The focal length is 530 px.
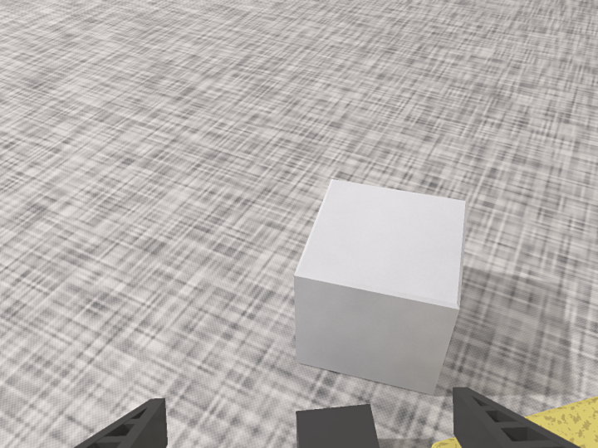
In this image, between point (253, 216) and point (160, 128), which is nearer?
point (253, 216)

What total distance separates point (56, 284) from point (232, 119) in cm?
15.8

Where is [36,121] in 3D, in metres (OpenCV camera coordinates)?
(-0.174, -0.068, 0.354)

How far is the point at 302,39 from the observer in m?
0.44

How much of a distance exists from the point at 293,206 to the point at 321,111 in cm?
9.9

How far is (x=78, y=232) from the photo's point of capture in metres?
0.27

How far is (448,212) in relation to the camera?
200mm

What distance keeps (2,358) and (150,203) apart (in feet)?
0.35

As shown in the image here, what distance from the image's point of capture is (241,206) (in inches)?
11.32

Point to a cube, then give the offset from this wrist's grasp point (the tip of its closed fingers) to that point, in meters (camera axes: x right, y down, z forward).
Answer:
(380, 284), offset (0.024, -0.035, 0.022)

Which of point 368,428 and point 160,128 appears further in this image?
point 160,128

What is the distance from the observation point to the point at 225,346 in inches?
8.73

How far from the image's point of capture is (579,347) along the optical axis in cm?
21.9

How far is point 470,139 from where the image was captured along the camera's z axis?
332mm

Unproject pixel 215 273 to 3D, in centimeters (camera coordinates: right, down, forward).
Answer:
(-3.9, 2.3, 25.2)

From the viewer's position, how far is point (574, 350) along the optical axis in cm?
21.8

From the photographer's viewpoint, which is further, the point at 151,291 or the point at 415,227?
the point at 151,291

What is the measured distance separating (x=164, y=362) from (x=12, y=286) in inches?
3.48
